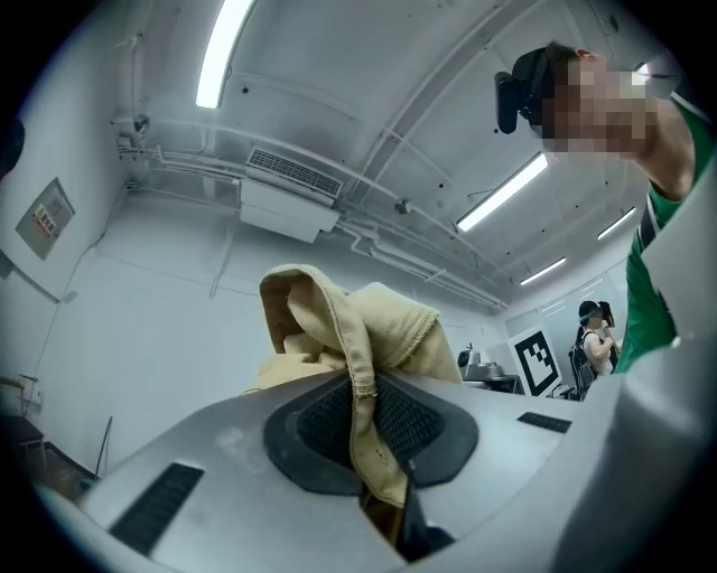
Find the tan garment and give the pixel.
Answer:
[359, 357]

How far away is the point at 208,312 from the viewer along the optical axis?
1.20 metres

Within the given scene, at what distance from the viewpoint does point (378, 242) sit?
1905 millimetres

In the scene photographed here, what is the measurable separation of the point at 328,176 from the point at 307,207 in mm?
357

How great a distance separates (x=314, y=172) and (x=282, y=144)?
0.36 metres

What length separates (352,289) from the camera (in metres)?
2.17

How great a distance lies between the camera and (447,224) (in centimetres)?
262.4

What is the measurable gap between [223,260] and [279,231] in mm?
671

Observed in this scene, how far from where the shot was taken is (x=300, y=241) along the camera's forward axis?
2.09 metres

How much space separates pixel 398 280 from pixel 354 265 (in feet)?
2.65

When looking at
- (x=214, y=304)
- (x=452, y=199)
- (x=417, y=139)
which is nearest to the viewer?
(x=214, y=304)

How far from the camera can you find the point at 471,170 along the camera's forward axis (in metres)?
1.80

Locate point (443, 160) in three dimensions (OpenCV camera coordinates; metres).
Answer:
(1.041, -1.587, 1.739)

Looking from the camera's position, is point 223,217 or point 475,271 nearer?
point 223,217

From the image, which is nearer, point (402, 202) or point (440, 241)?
point (402, 202)

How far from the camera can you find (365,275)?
2404mm

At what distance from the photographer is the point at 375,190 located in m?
2.15

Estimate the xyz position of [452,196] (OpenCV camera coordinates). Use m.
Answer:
(1.358, -1.330, 2.182)
